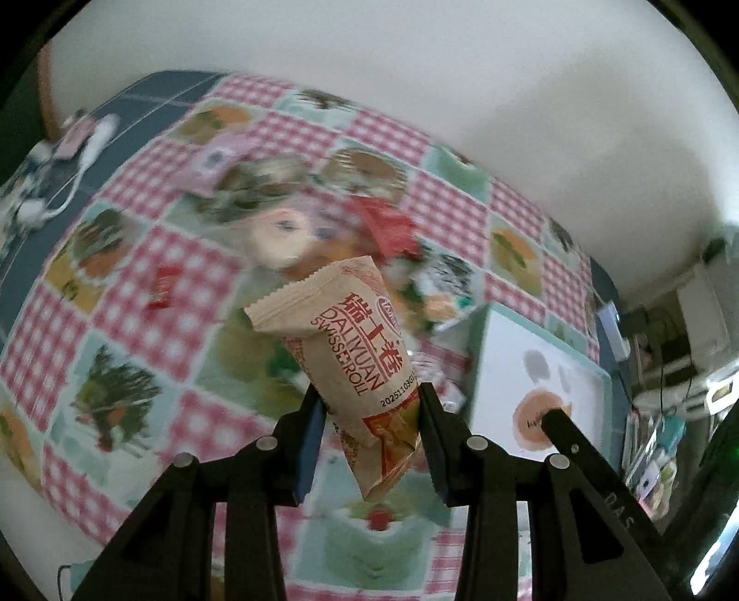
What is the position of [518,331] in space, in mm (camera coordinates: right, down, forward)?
(180, 17, 307)

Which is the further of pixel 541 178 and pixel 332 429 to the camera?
pixel 541 178

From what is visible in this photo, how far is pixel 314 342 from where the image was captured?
3.76 inches

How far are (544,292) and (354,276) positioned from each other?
378 millimetres

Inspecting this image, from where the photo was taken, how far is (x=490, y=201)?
39.1 centimetres

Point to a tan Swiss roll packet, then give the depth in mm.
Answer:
(347, 342), 96 mm

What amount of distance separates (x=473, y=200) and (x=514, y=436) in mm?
327

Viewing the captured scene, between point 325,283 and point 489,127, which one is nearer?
point 325,283

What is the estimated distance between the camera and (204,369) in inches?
7.77

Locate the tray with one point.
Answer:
(536, 370)

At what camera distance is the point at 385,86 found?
0.353 metres

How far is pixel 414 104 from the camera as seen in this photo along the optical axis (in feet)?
1.206

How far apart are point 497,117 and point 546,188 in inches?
6.52

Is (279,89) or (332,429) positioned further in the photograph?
(279,89)

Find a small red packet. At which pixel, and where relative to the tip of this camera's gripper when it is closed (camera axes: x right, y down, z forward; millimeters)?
(160, 289), offset (-186, -60, 74)

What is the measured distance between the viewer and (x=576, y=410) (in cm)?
30.9

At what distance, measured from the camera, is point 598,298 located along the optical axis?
437 mm

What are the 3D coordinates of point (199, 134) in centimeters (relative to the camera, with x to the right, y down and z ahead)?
(-23.4, -25.3, 28.1)

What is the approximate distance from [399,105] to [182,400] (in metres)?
0.501

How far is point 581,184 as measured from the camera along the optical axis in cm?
37.6
